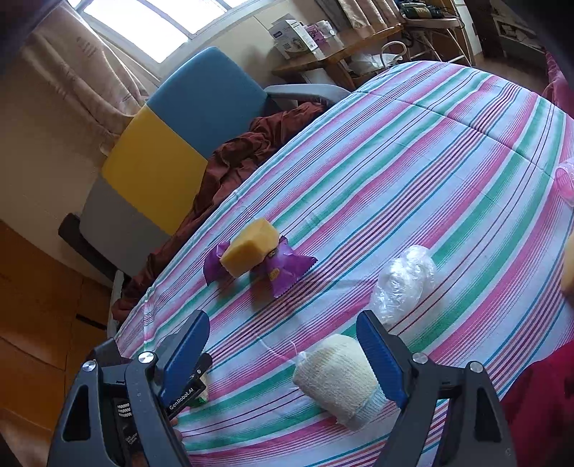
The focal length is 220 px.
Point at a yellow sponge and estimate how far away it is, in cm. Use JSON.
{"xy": [258, 239], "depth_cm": 23.1}
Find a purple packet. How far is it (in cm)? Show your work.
Pixel: (286, 266)
Opposite edges: (269, 253), (298, 280)
Apparent size = sqrt((298 - 269)^2 + (280 - 253)^2) = 40 px
Real size: about 4.5 cm
Depth = focal length * real size / apparent size = 220 * 4.5 / 40 = 24.8 cm
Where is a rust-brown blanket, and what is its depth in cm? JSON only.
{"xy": [236, 159], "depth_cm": 55.0}
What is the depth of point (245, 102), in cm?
73.7
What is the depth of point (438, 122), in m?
0.212
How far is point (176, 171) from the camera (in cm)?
80.5
